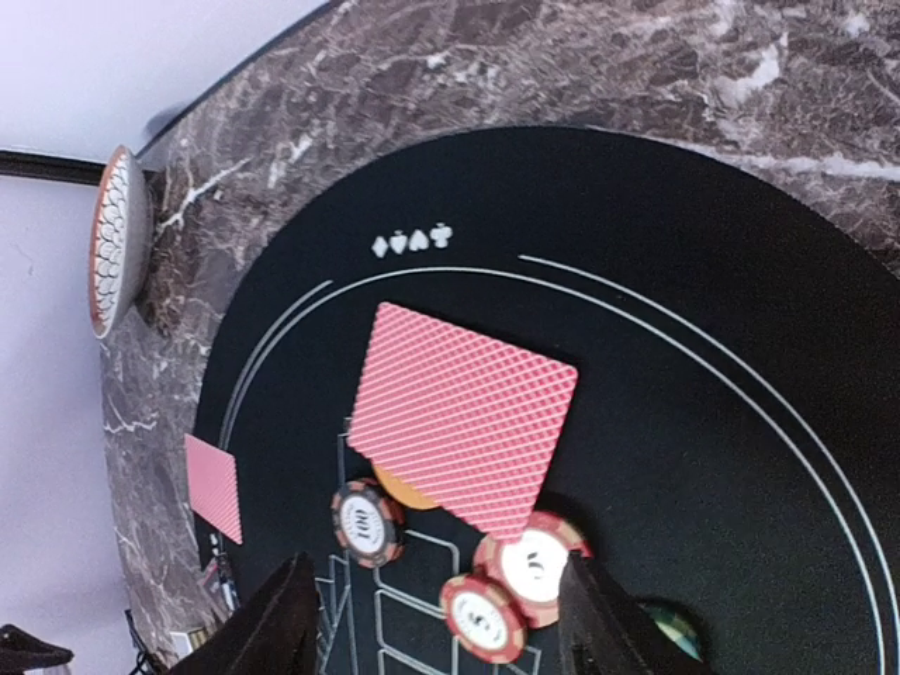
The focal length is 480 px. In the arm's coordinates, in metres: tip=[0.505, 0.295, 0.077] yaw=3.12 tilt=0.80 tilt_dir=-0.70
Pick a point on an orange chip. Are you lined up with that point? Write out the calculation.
Orange chip: at (408, 492)
Going straight down, the gripper lands at: (567, 504)
Offset right in the image ≈ -0.065 m
Offset up in the image ≈ -0.006 m (measured parallel to the ground, though from here the point appears above the landing spot)
Image right, in the arm's axes = (cos(yaw), sin(yaw)) = (cos(3.12), sin(3.12)) = (-1.000, 0.022)
Image up, in the arm's axes = (-sin(yaw), cos(yaw)) = (-0.022, -1.000)
Move = offset right * image right + offset up * image up = -0.065 * (-1.000, 0.022) + (-0.006) * (-0.022, -1.000) = (0.065, 0.005) m
Goal = tip + move = (0.505, 0.295) + (0.065, 0.005) = (0.570, 0.300) m
Distance to move = sqrt(0.065^2 + 0.005^2) = 0.065 m
Lined up (within 0.02 m)? 0.065 >= 0.02, so no
